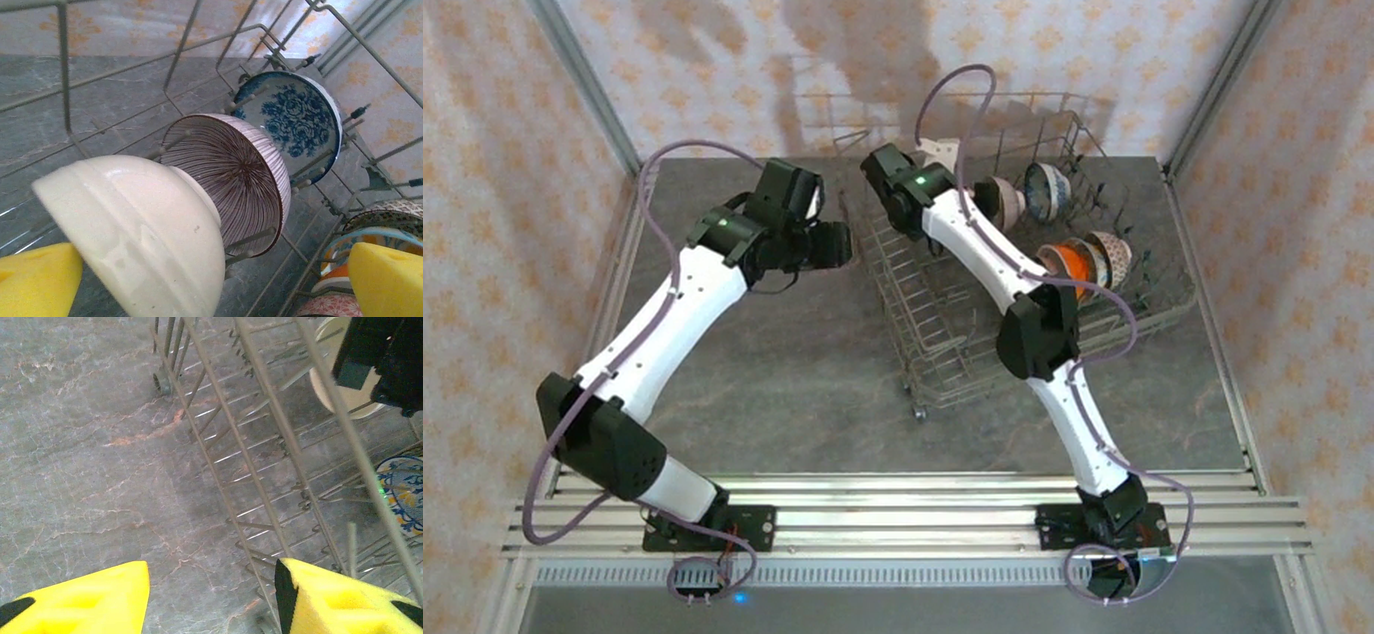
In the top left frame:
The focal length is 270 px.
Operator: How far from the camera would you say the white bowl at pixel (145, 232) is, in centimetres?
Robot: approx. 8.6 centimetres
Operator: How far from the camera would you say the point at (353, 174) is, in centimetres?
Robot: approx. 42.8 centimetres
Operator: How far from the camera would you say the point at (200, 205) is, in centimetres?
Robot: approx. 11.1 centimetres
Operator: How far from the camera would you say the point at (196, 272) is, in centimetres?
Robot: approx. 9.3 centimetres
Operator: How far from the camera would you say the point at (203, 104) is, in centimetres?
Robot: approx. 36.4 centimetres
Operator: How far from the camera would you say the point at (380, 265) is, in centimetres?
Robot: approx. 7.7 centimetres
